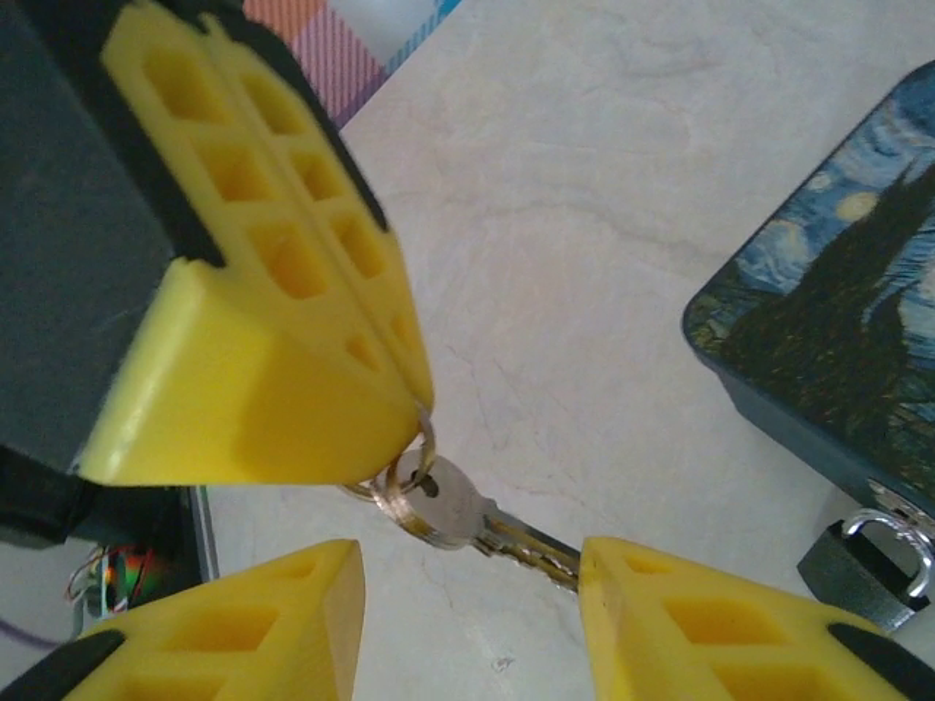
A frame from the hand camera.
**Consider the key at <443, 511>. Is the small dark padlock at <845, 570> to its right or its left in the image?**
right

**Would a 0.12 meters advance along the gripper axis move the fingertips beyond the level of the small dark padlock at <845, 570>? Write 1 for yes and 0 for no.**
1

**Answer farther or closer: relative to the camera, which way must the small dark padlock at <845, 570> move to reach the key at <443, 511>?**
closer

